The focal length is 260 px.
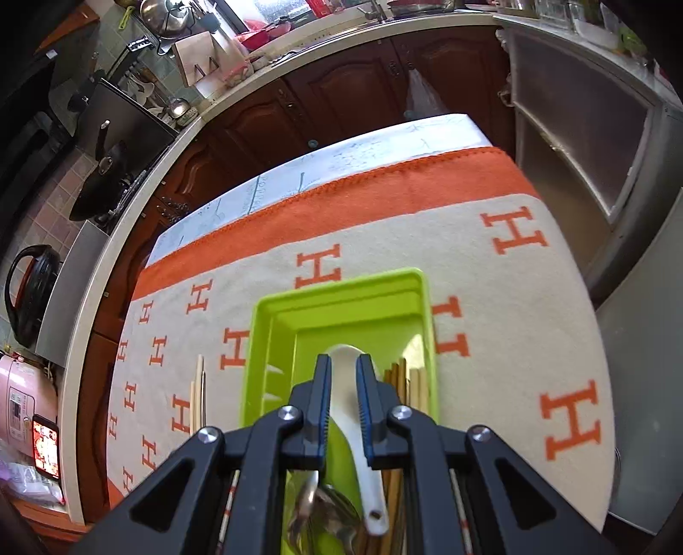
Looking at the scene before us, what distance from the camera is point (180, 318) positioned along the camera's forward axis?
0.988 feet

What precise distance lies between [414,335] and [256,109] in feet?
3.094

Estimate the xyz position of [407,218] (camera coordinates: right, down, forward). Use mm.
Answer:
(58, -67, 221)

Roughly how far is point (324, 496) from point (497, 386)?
12.8cm

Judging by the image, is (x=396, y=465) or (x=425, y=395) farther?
(x=425, y=395)

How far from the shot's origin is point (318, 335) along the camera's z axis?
0.662 ft

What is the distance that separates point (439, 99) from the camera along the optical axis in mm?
638

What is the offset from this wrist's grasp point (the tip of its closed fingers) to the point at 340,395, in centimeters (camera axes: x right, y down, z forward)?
(-0.2, 2.9, 3.3)

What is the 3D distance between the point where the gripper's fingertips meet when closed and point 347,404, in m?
0.044

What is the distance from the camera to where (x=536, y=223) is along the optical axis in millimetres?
166

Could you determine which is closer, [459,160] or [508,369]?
[508,369]

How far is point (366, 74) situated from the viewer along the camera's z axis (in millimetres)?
611

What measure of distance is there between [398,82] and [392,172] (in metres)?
0.679

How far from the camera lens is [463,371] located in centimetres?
14.9

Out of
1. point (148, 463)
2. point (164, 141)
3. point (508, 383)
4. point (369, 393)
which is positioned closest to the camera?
point (369, 393)

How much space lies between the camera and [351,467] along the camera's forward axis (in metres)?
0.145

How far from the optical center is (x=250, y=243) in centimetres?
30.0

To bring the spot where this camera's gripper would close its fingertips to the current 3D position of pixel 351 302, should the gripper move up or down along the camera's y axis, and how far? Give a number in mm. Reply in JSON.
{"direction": "up", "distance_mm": 31}

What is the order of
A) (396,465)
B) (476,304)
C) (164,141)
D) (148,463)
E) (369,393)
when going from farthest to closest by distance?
(164,141), (148,463), (476,304), (369,393), (396,465)

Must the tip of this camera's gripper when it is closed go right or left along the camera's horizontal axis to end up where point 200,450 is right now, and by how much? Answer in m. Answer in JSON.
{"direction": "left", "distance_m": 0.042}

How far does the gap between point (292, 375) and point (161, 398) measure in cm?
21.2

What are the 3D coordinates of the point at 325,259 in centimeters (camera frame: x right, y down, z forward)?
(-1.5, -3.2, 23.7)

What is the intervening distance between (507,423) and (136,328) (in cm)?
52.9

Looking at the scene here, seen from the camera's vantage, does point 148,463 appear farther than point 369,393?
Yes

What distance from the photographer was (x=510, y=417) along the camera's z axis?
122mm

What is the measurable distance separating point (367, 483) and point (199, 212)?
1.688 ft

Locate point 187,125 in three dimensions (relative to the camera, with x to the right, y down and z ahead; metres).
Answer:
(-0.644, -0.702, 0.771)
